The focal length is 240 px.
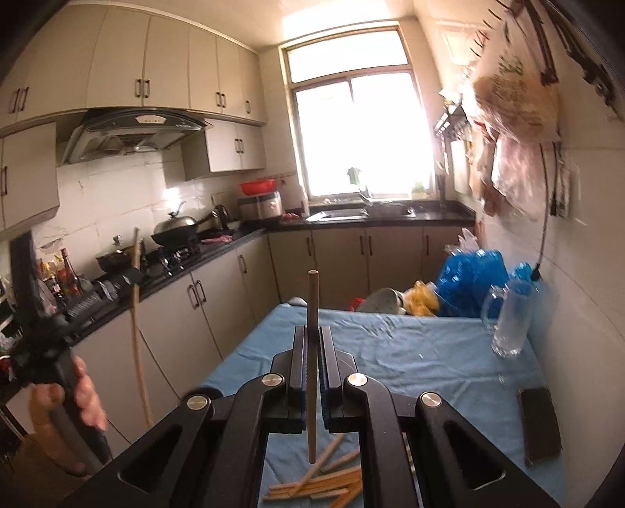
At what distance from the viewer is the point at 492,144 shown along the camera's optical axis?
0.58 metres

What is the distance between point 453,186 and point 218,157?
5.788 ft

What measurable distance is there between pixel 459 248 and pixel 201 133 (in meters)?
1.80

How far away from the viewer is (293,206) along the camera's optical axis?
85.33 inches

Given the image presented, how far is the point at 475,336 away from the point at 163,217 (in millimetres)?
1819

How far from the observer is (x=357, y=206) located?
1929 millimetres

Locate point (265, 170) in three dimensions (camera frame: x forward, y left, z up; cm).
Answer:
(213.3, 41.0, 94.5)

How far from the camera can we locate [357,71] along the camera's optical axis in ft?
5.03

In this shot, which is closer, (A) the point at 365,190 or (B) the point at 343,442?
(B) the point at 343,442

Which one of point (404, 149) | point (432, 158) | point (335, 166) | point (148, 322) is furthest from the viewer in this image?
point (335, 166)

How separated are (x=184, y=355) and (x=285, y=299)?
100.8 cm

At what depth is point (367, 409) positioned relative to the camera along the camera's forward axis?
2.46 inches

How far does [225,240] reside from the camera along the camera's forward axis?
1450mm

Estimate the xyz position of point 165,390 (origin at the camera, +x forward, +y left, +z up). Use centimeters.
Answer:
(91.0, 69.6, -58.5)

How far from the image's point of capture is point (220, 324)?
1.31m

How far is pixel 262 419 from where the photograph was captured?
6.2 cm

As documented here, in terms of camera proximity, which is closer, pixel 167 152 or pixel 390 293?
pixel 390 293
